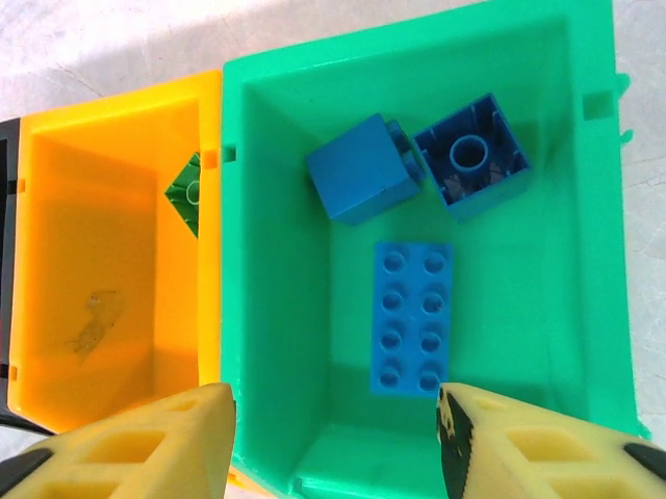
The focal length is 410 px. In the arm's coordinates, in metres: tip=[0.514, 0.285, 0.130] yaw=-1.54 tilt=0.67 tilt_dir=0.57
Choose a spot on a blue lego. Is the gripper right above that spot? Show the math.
Blue lego: pixel (412, 270)
Spot straight below the gripper: (410, 353)
Offset right in the picture ≈ 0.002 m
Offset up in the picture ≈ 0.034 m
Picture right, in the arm's axes = (cos(yaw), sin(yaw)) = (cos(-1.54), sin(-1.54)) = (0.031, -1.000)
Picture up, in the arm's axes = (-sin(yaw), cos(yaw)) = (1.000, 0.031)
Move = offset right * picture right + offset up * picture up = 0.002 * (0.031, -1.000) + 0.034 * (1.000, 0.031) = (0.034, -0.001) m
Goal = tip + move = (0.514, 0.285) + (0.034, -0.001) = (0.548, 0.284) m
Distance to move = sqrt(0.034^2 + (-0.001)^2) = 0.034 m
Lined up (within 0.02 m)? 0.034 >= 0.02, so no
